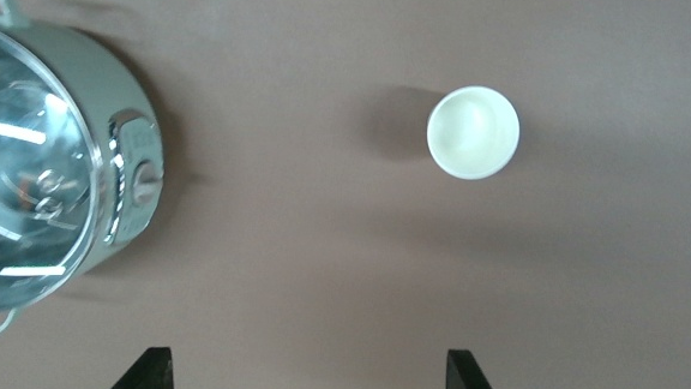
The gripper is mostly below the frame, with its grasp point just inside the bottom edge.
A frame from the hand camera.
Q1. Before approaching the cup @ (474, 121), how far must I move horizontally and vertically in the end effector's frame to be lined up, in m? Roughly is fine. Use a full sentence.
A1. To center the cup @ (474, 121) on the tool axis, the gripper moves 0.15 m to the right and 0.11 m up.

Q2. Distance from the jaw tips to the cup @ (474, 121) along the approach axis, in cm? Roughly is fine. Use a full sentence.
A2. The remaining forward travel before the fingers are even with the cup @ (474, 121) is 31 cm.

